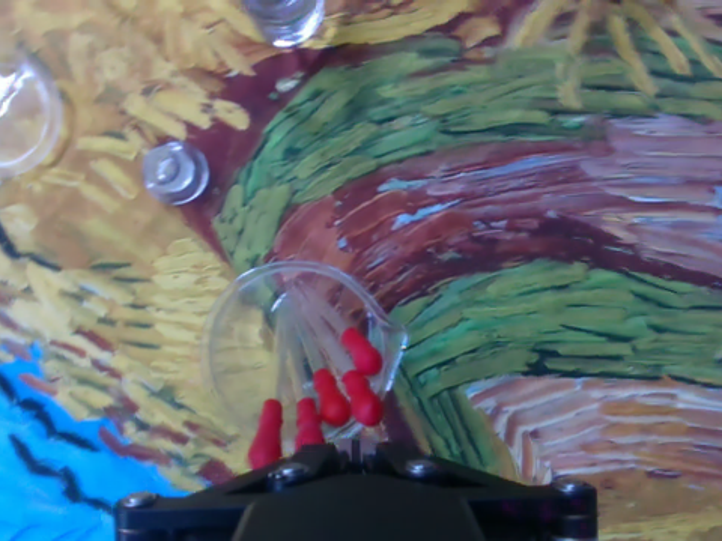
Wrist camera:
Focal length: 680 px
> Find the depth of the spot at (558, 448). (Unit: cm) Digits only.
40.6
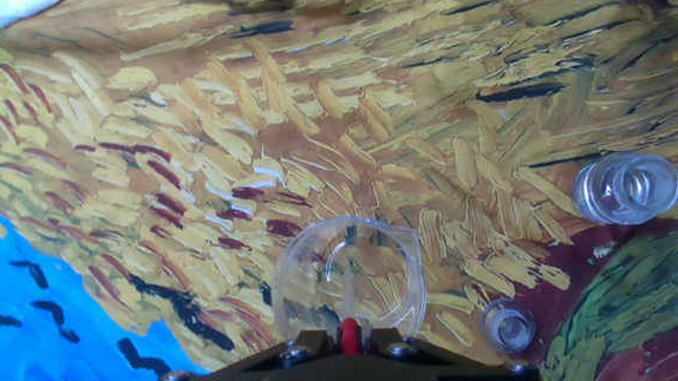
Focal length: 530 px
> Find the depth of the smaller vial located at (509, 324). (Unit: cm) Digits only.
38.0
